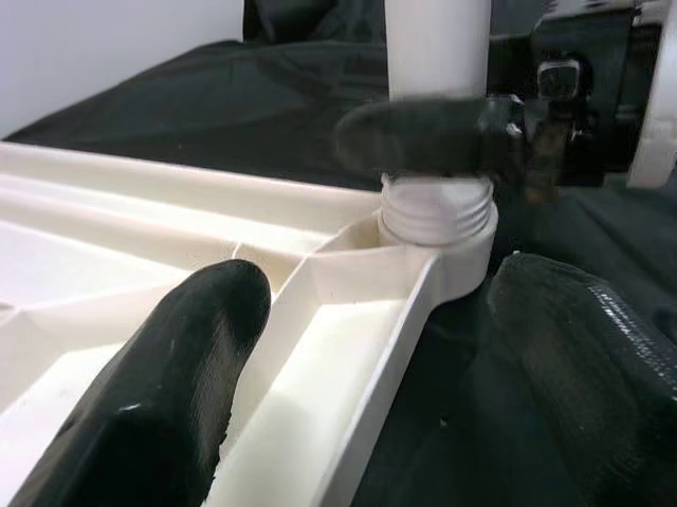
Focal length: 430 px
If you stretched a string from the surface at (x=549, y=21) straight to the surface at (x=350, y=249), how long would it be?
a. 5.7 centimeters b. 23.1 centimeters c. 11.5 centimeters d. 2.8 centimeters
c.
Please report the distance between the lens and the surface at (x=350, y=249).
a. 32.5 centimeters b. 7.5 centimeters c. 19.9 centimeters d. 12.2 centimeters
c.
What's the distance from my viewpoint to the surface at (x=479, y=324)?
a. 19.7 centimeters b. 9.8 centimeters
a.
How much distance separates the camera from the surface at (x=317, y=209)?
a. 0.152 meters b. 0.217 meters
b.
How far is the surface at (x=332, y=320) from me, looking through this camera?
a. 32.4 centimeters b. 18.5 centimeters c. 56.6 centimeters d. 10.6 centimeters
b.
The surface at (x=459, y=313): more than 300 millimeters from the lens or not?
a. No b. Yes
a.
